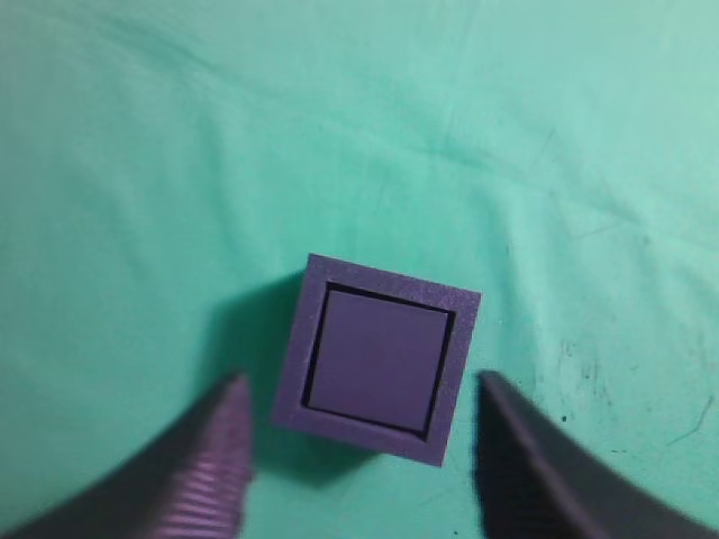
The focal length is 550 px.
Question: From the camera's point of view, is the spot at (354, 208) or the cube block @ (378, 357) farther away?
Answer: The spot at (354, 208) is further away.

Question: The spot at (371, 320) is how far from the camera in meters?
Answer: I'd say 0.246 m.

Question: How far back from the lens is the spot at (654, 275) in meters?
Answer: Approximately 0.314 m.

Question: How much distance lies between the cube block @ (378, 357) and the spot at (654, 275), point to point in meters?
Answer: 0.176 m or so.

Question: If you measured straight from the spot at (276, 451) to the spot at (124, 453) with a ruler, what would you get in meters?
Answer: About 0.092 m apart.

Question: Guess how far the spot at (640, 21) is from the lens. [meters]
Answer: It's about 0.315 m away.

